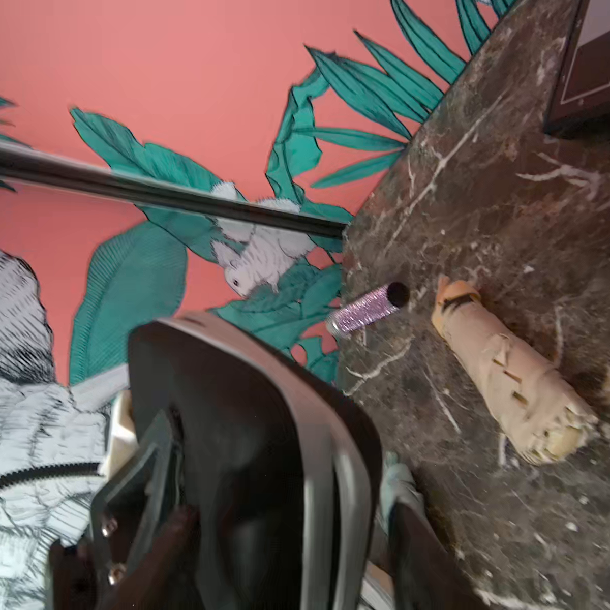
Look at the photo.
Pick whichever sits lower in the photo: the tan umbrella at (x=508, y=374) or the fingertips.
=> the fingertips
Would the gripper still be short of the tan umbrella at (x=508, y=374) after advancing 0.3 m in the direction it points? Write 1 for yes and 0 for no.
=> 0
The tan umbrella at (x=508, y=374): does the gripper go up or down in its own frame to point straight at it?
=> down
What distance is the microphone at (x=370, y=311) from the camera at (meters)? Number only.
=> 0.513
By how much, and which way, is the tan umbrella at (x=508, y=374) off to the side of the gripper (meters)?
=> 0.152 to the right
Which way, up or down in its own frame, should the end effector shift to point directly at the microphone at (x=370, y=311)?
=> down
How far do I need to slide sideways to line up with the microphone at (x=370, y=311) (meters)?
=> 0.111 to the right
